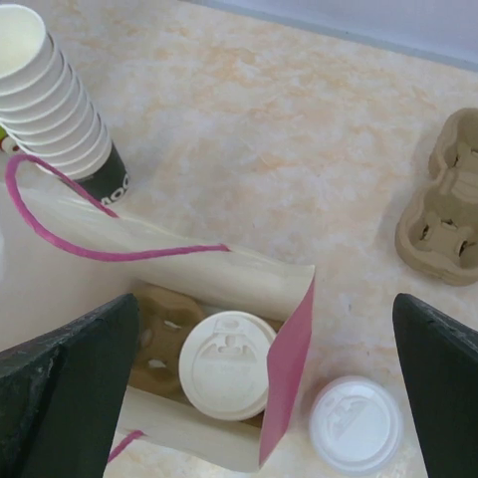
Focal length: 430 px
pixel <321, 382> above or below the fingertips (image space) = below
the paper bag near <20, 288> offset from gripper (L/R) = left: 17.7 centimeters
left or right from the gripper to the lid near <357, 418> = right
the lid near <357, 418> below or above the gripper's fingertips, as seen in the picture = below
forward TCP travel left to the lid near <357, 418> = 6.2 centimeters
